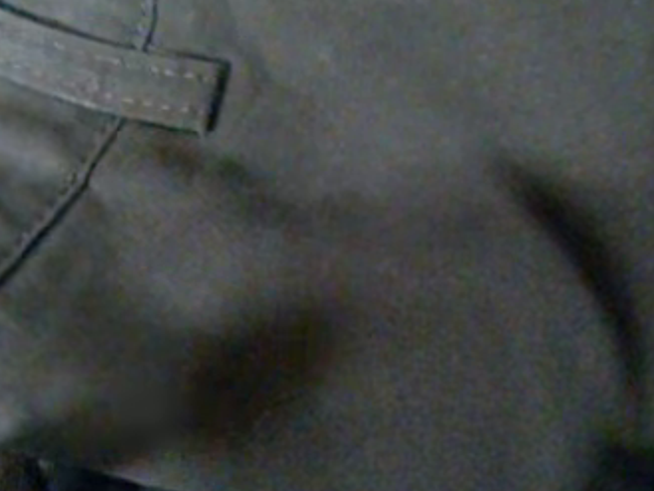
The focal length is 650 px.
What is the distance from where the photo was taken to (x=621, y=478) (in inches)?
3.87

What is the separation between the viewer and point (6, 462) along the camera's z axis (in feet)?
0.289

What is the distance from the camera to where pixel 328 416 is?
0.339 ft

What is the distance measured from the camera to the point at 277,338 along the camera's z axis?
4.16 inches
